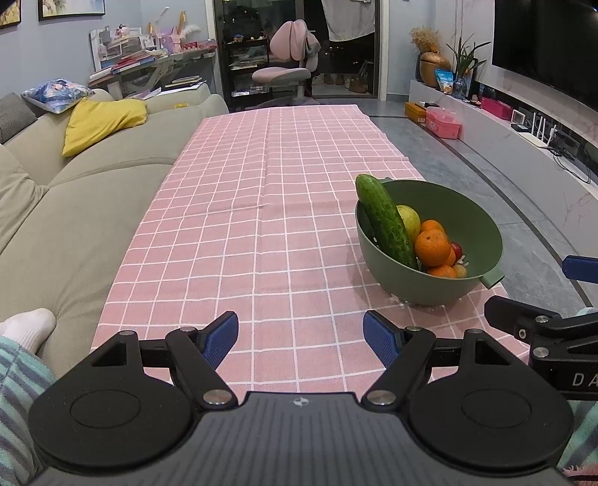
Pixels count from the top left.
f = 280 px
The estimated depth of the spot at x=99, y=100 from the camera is 42.9 in.
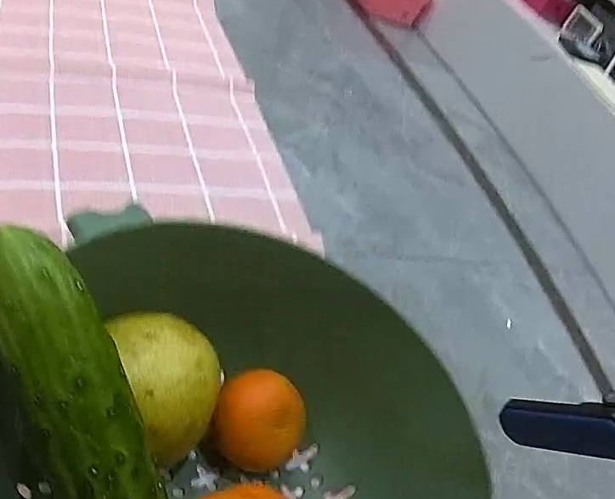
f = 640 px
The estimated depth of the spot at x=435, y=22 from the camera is 76.2 in.
